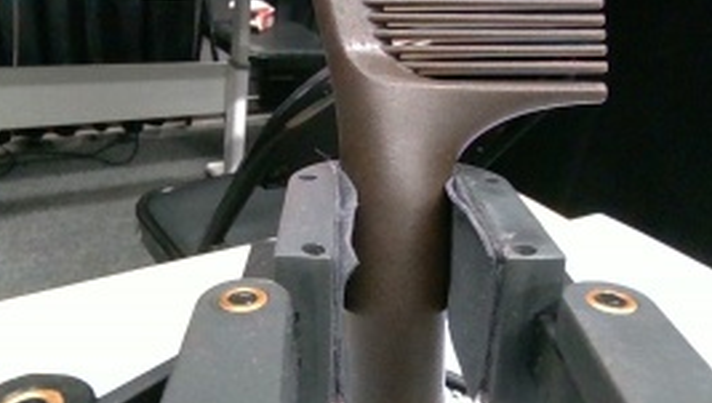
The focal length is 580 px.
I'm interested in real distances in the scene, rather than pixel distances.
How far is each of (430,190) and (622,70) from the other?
46.42 inches

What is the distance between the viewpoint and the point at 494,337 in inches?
3.23

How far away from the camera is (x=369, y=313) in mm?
103

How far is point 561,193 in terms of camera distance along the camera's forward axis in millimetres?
1289

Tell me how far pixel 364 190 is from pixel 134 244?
4.833 ft

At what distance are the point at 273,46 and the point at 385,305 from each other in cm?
183.0

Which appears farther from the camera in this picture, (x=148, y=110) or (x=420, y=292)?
(x=148, y=110)

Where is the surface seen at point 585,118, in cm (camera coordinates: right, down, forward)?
(48.2, -17.3, 121.6)

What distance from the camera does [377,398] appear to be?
10.5 cm

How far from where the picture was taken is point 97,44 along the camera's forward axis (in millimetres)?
1668

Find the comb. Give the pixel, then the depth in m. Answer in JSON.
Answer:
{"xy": [417, 94], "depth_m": 0.099}

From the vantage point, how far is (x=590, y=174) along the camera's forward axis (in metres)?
1.22

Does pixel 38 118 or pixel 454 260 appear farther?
pixel 38 118

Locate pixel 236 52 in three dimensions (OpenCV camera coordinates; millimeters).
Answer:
(-333, -415, 1613)

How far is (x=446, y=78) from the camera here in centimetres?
10.4

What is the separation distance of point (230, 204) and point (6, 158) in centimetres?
151.4

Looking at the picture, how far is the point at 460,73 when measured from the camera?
10.3cm

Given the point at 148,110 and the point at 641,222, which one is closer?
the point at 641,222
